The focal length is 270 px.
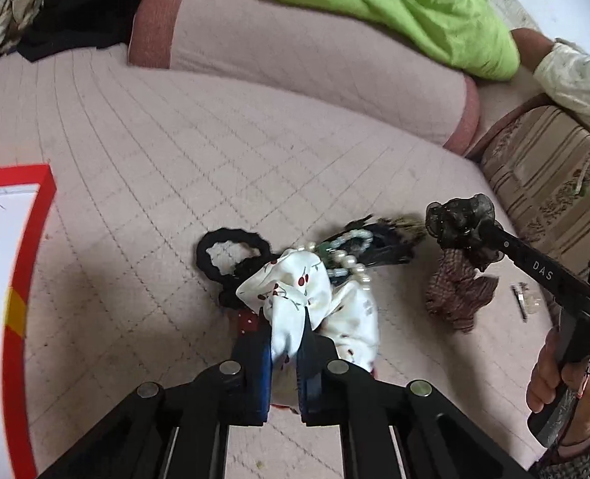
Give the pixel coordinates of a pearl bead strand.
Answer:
(348,260)

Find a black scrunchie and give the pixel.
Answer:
(230, 251)

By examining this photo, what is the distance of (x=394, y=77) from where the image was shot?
427 mm

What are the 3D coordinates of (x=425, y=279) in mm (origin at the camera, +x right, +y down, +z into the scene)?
(142, 42, 263)

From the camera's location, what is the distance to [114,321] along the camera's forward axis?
0.137 meters

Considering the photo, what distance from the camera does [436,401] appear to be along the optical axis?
0.188 ft

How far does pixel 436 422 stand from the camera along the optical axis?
50 mm

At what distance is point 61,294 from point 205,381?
0.480ft

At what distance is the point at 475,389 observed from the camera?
7.95 inches

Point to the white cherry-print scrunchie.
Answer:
[308, 290]

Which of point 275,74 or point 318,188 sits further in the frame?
point 275,74

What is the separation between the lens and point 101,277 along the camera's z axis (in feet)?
0.484

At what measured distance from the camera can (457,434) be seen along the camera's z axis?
0.046 metres

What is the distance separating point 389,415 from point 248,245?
165mm

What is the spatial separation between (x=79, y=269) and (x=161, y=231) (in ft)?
0.232

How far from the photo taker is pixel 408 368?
195 millimetres

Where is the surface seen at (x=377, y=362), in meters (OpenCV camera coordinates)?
(0.067, 0.097, 0.190)

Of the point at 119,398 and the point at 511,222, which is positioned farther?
the point at 511,222

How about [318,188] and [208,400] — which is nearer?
[208,400]

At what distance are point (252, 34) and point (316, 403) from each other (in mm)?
487
